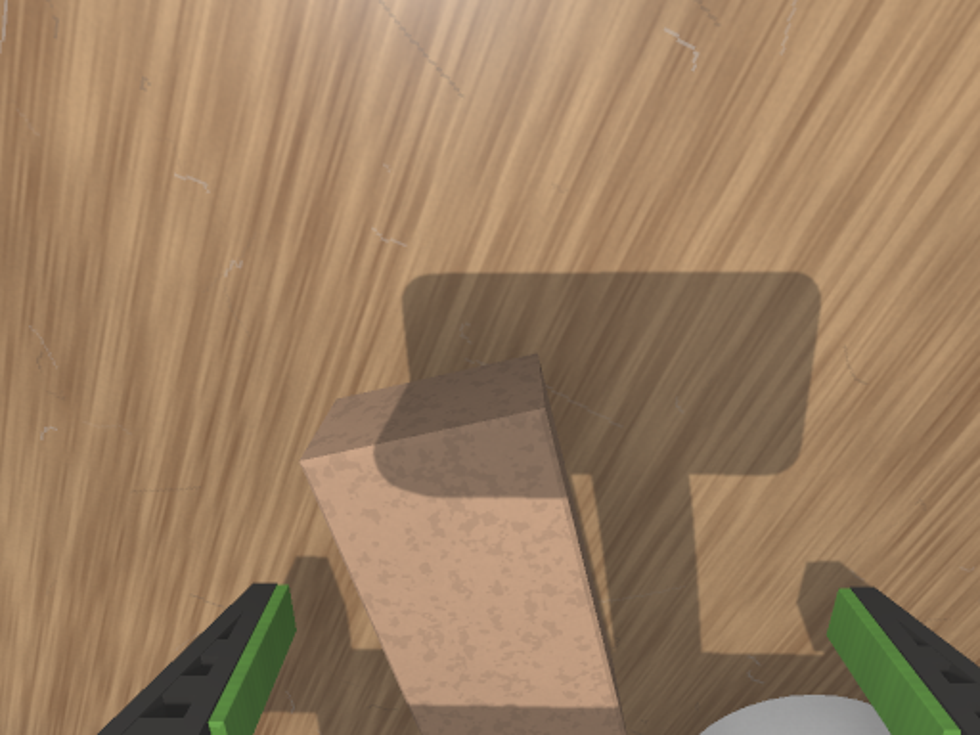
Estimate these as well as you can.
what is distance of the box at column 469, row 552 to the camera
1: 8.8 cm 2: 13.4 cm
1: 8.8 cm
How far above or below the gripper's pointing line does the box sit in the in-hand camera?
Up: 1.7 cm
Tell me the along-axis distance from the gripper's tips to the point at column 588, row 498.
1.5 cm
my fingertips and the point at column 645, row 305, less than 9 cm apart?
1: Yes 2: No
1: Yes
